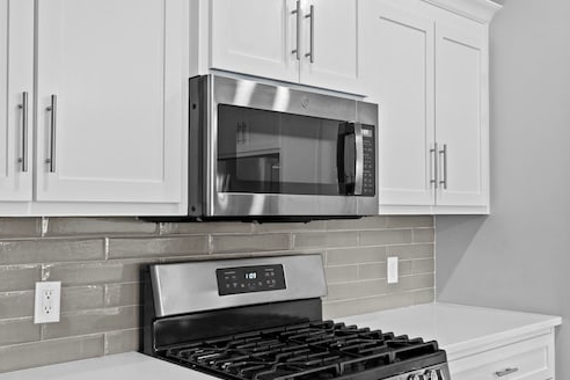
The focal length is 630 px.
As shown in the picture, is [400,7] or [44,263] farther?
[400,7]

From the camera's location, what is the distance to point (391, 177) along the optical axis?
2.44 metres

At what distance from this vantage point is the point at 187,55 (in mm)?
1785

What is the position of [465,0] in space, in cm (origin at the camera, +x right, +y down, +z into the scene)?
(78, -82, 273)

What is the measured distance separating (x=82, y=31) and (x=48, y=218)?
554mm

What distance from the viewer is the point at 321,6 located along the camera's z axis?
6.75 feet

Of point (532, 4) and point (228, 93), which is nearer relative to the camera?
point (228, 93)

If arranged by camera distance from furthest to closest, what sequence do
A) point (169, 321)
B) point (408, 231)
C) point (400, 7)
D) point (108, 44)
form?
point (408, 231), point (400, 7), point (169, 321), point (108, 44)

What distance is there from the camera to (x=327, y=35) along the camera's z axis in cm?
207

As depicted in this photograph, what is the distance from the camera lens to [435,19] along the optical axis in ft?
8.66

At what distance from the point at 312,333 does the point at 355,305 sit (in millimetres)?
581

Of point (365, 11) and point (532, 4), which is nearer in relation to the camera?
point (365, 11)

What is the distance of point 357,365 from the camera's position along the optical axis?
1760 millimetres

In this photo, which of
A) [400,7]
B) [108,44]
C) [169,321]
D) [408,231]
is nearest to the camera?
[108,44]

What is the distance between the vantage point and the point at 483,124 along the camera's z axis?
2874 mm

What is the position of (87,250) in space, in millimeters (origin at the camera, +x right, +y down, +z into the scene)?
(-591, 182, 1893)

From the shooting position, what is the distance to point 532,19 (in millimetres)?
2810

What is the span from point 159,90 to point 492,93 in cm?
179

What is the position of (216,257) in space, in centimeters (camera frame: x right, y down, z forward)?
(-24, 24, 220)

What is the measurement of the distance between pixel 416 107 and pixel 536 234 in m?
0.80

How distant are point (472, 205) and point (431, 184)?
31 centimetres

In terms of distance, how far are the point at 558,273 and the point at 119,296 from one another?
6.02ft

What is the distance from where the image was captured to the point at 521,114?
2.83 metres
